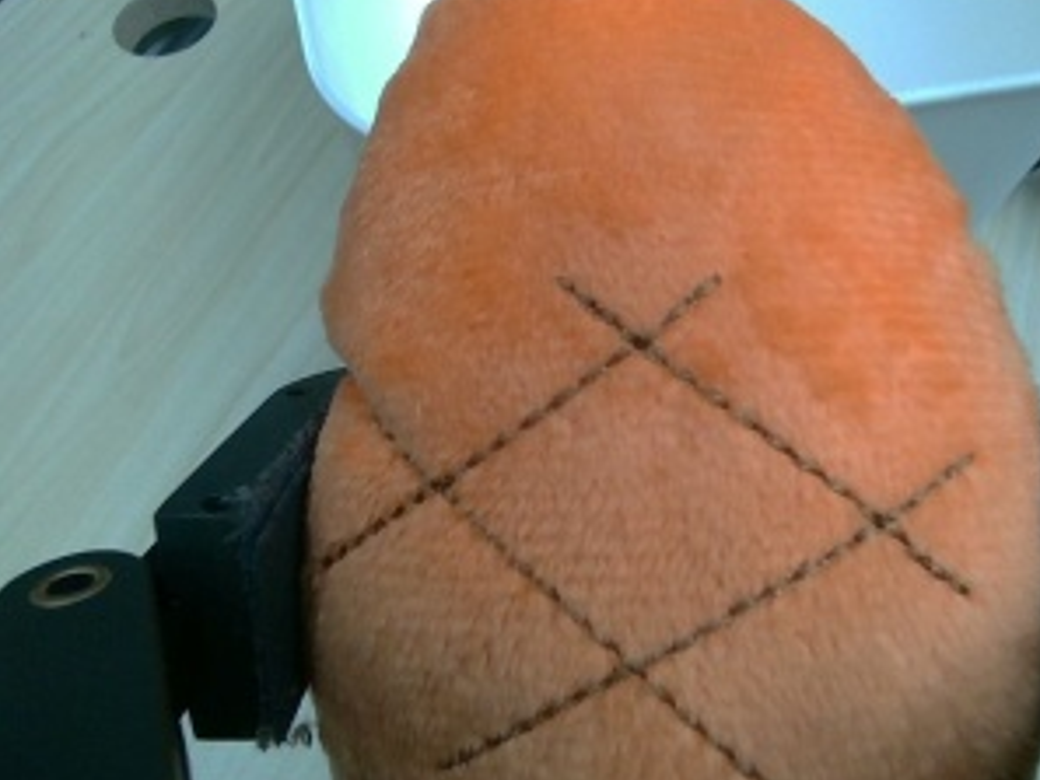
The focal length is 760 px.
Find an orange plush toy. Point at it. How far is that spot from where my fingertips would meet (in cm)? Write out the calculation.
Where the fingertips would meet: at (636, 411), depth ~ 11.2 cm
Orange plush toy: at (684, 550), depth ~ 5.9 cm
Forward = object depth - fingertip depth = 5.9 - 11.2 = -5.3 cm
Right of the fingertips ~ -0.1 cm
Down from the fingertips ~ 0.8 cm
Total distance = sqrt(forward**2 + right**2 + down**2) = sqrt((-5.3)**2 + (-0.1)**2 + 0.8**2) = 5.4 cm
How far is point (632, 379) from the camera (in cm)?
6.1
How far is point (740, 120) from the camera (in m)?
0.066
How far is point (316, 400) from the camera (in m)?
0.085
